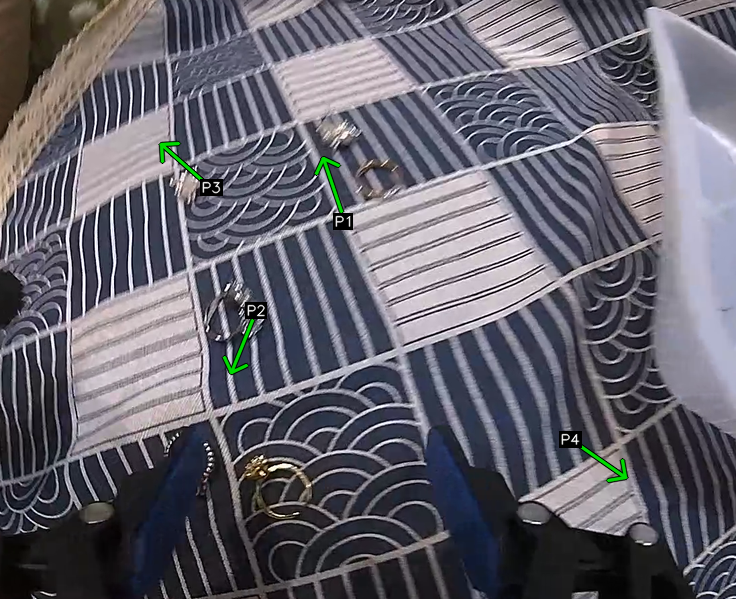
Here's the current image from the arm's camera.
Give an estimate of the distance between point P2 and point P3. 159 mm.
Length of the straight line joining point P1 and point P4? 206 mm.
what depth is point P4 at 133 mm.
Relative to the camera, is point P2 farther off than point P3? Nope.
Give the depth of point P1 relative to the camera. 207 mm.
